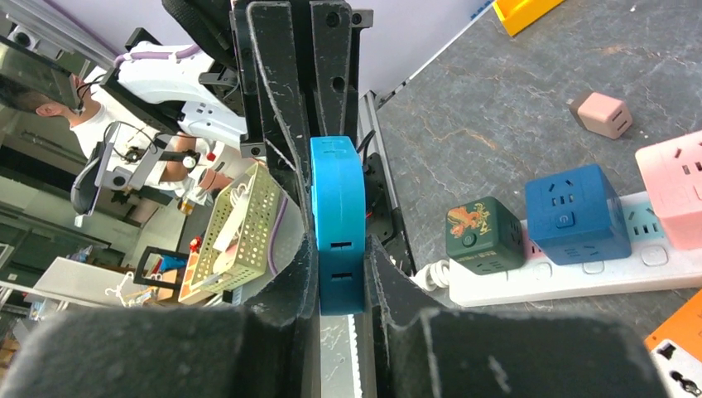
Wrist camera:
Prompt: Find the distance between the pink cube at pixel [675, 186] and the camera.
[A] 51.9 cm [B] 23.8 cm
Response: [B]

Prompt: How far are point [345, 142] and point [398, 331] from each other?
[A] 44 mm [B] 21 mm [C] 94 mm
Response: [C]

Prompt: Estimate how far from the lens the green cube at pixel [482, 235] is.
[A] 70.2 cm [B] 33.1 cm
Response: [B]

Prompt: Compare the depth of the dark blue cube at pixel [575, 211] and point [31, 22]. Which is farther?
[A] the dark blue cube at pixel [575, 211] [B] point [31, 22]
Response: [B]

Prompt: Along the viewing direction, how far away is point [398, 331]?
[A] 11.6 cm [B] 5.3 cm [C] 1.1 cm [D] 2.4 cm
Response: [B]

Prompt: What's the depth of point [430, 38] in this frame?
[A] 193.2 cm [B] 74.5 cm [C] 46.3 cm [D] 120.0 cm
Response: [B]

